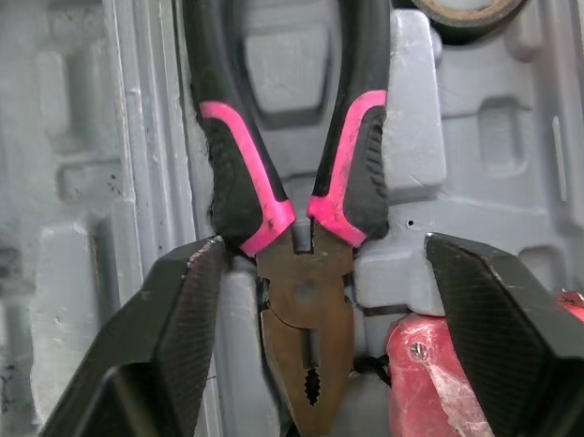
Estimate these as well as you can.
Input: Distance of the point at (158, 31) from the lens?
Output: 107 millimetres
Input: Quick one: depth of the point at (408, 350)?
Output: 101 millimetres
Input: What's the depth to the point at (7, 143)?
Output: 116 millimetres
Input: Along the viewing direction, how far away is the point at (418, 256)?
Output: 108 millimetres
